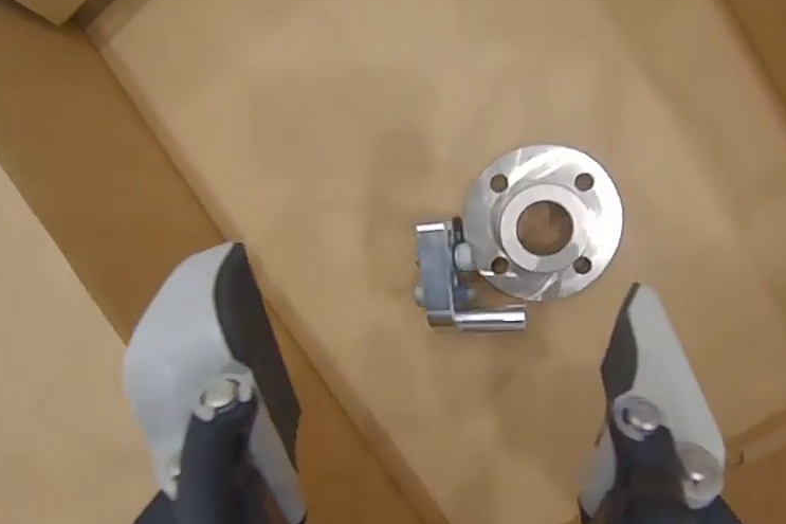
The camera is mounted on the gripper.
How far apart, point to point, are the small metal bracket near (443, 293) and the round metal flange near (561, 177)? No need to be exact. 56 mm
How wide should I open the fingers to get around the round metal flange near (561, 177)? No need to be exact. 54 mm
